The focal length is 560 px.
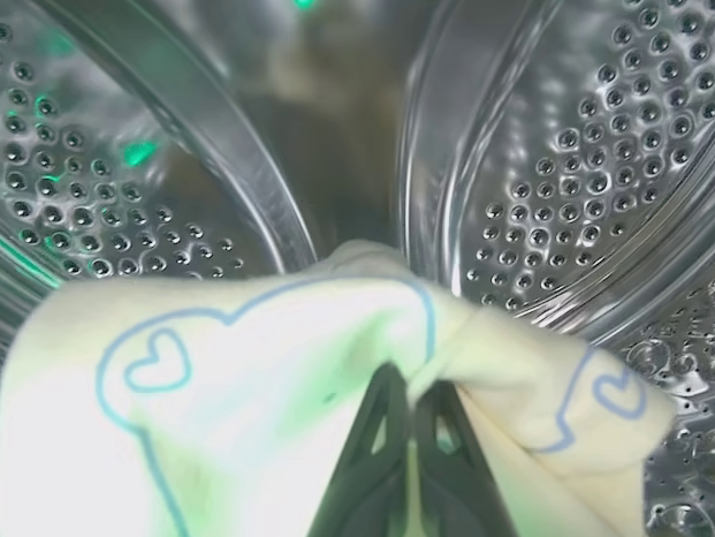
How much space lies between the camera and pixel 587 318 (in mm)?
302

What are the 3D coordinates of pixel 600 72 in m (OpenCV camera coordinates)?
(0.116, -0.094, 0.265)

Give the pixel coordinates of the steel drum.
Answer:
(608, 106)

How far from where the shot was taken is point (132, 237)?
31.1 cm

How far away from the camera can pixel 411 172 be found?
296mm

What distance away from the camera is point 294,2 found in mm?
268

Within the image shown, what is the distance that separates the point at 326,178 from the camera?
0.301 metres

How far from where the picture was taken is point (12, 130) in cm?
28.6

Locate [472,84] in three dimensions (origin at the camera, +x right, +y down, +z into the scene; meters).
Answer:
(0.056, -0.089, 0.275)

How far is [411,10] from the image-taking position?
265mm

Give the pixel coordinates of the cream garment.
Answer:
[182, 452]

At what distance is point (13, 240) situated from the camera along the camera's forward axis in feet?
0.984
